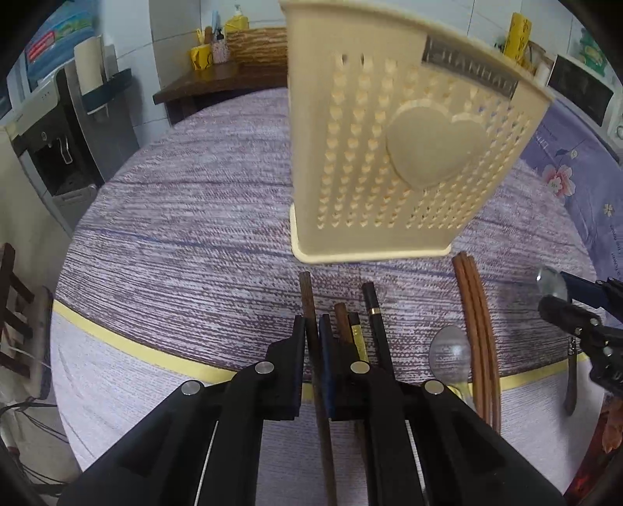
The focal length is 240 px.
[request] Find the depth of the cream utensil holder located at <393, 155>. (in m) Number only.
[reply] 0.094
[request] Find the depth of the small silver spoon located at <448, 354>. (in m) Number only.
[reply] 0.122
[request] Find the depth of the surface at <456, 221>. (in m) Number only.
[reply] 0.143
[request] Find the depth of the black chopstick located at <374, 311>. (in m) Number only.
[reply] 0.143
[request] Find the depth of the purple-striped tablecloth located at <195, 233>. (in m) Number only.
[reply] 0.177
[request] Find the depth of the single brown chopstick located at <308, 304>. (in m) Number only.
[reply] 0.140
